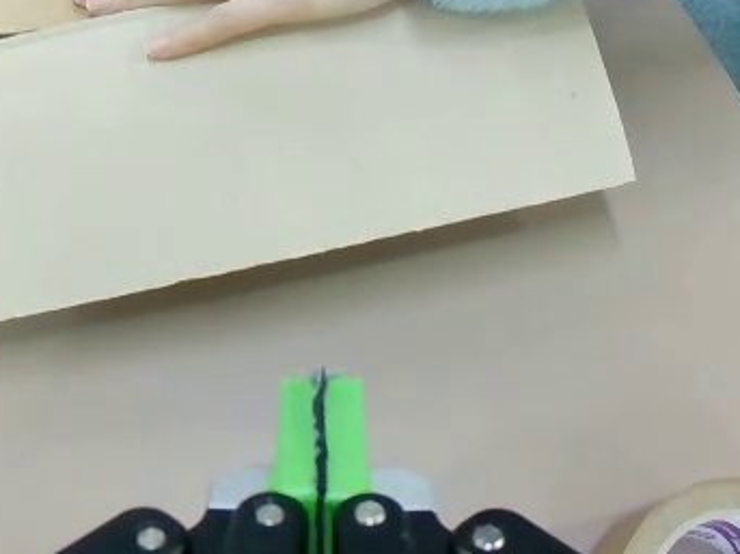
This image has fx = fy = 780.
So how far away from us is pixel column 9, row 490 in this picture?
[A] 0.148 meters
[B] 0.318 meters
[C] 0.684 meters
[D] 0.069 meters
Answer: B
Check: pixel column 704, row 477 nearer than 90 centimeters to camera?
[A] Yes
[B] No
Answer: A
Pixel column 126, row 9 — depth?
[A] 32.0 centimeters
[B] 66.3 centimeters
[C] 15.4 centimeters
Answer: A
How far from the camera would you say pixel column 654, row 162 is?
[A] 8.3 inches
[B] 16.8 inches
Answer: B
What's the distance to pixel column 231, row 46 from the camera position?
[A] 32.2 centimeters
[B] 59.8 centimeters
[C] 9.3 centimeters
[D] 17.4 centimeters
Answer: A
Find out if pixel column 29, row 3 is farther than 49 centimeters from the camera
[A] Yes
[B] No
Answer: B
